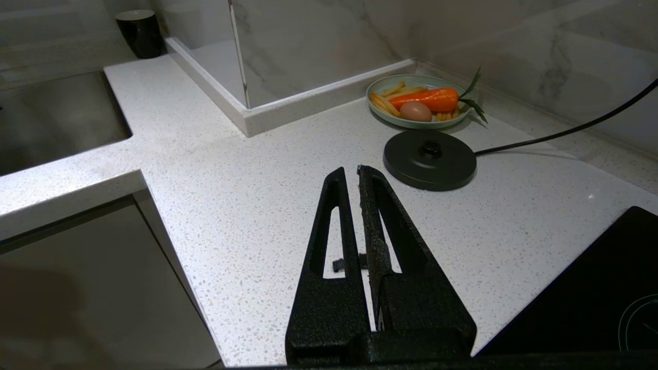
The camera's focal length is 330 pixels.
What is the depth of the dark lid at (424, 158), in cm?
49.3
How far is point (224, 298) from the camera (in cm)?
35.5
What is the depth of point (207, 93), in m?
0.702
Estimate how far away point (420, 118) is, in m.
0.583
